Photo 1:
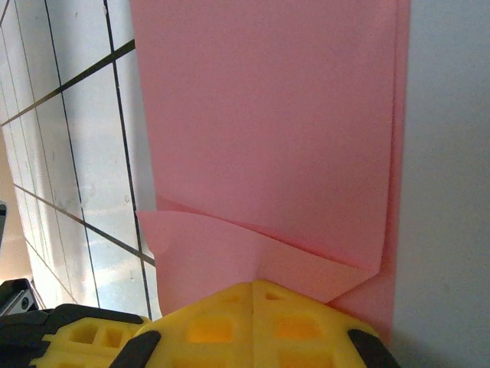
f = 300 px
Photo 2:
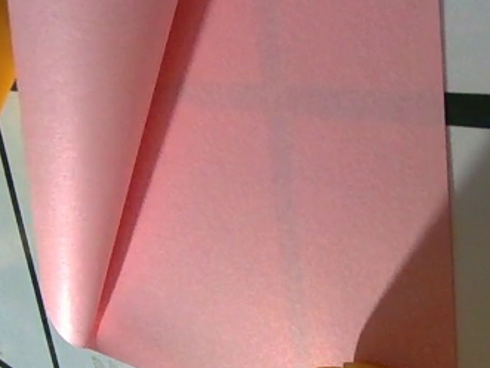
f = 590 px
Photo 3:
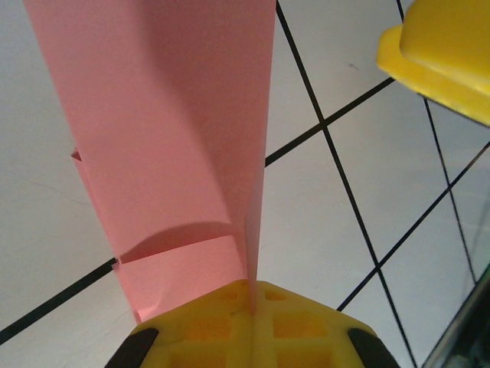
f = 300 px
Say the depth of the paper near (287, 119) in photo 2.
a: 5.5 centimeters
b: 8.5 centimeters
b

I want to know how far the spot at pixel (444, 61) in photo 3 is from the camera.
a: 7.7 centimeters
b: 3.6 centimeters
a

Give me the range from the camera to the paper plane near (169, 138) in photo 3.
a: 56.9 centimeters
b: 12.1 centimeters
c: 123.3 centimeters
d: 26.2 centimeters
b

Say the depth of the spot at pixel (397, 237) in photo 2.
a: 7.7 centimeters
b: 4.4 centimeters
a

